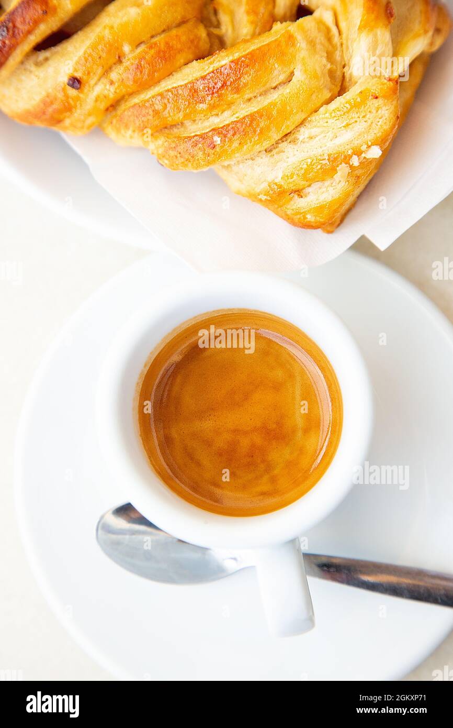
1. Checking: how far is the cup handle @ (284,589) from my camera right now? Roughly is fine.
21 centimeters.
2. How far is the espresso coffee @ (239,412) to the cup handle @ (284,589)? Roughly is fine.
5 centimeters.
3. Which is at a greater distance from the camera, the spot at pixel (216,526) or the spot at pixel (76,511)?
The spot at pixel (76,511).
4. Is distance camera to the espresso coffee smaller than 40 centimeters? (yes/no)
Yes.
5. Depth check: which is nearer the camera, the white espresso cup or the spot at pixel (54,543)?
The white espresso cup.
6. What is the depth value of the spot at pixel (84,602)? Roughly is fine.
25 centimeters.
